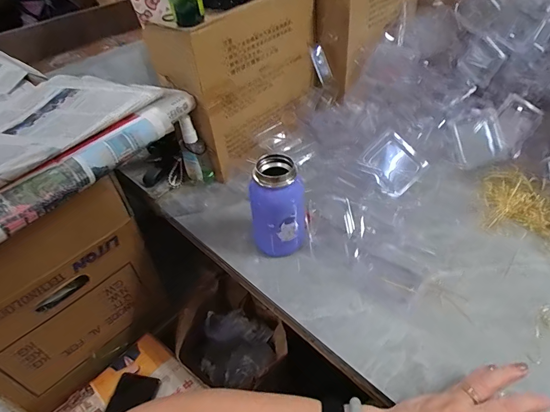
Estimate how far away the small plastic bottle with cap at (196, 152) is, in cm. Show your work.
Edge pixels: (183, 116), (204, 181)
Actual size ~ 11.7 cm
Size in pixels = sqrt((204 - 183)**2 + (181 - 116)**2) = 68 px
Focal length ~ 360 px
Distance from the camera = focal length * actual size / size in pixels = 360 * 11.7 / 68 = 61.9 cm
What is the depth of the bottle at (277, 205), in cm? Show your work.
Edge pixels: (274, 153), (280, 257)
Actual size ~ 14.3 cm
Size in pixels = sqrt((280 - 274)**2 + (257 - 153)**2) = 104 px
Distance from the camera = focal length * actual size / size in pixels = 360 * 14.3 / 104 = 49.5 cm
